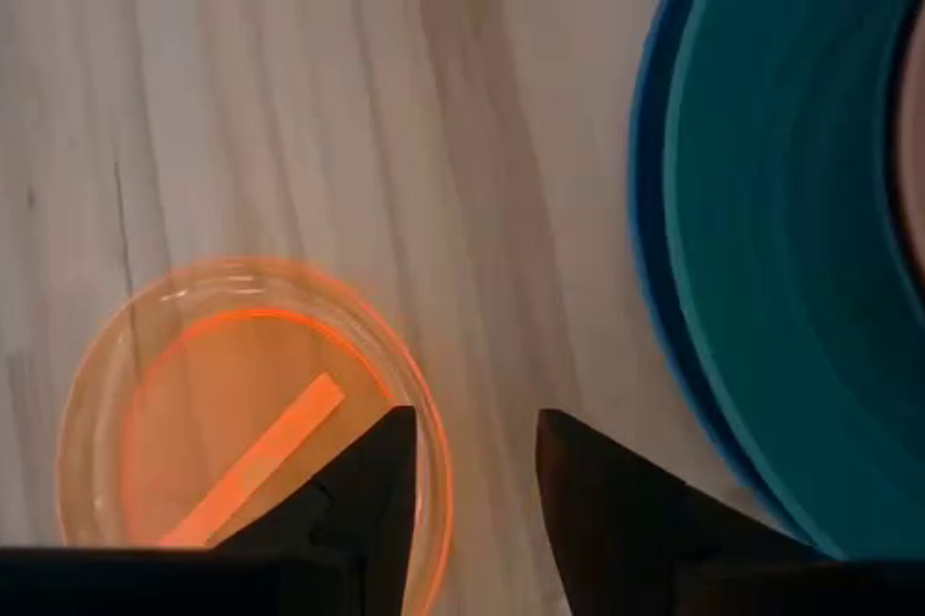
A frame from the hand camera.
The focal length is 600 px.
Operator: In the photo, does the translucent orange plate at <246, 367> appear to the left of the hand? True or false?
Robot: true
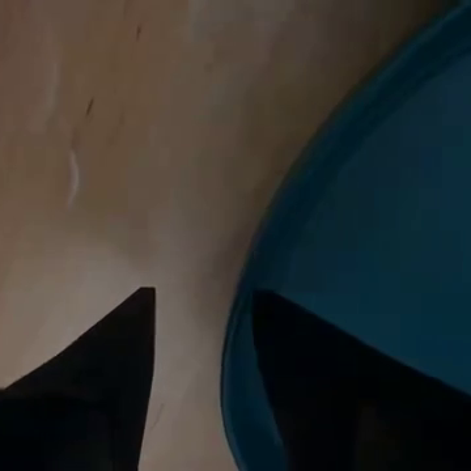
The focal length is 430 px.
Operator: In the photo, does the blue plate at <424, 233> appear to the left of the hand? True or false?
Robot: false
